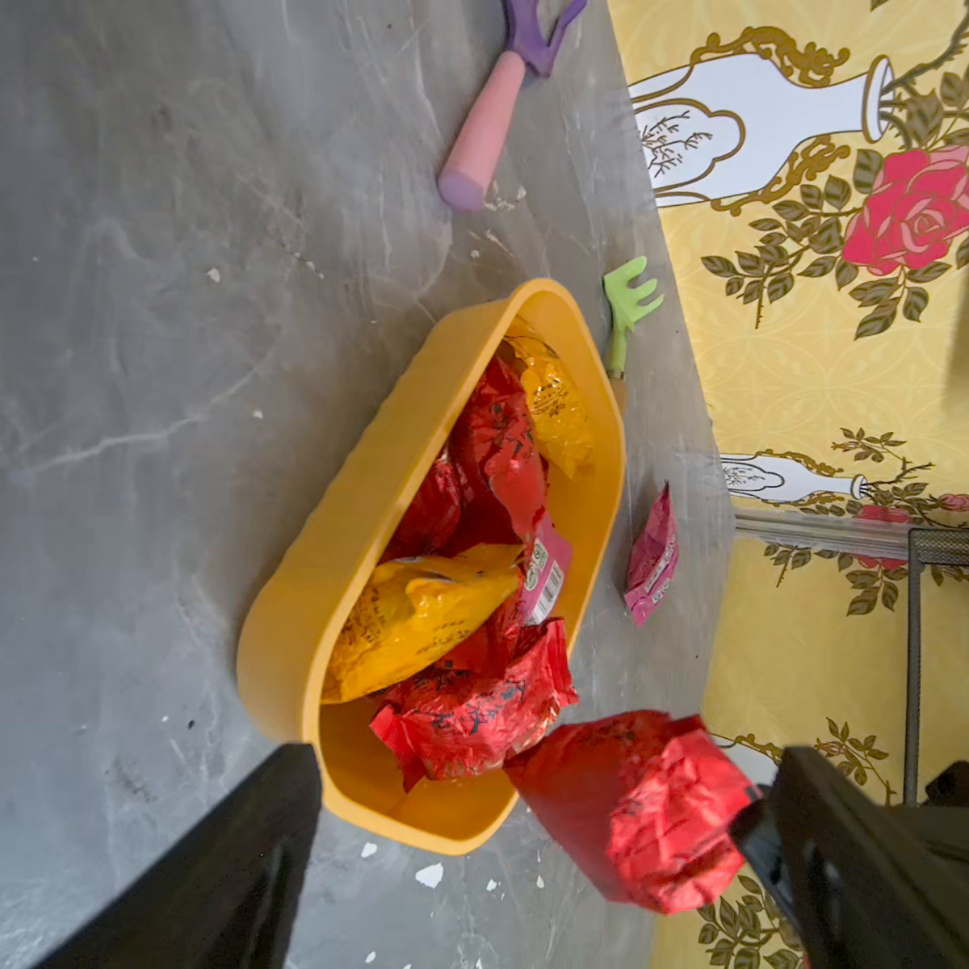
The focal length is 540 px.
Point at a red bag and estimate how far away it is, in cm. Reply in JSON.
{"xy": [633, 789], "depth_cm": 15.9}
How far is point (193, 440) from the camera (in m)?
0.198
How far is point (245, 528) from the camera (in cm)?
21.6
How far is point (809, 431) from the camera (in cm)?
81.1
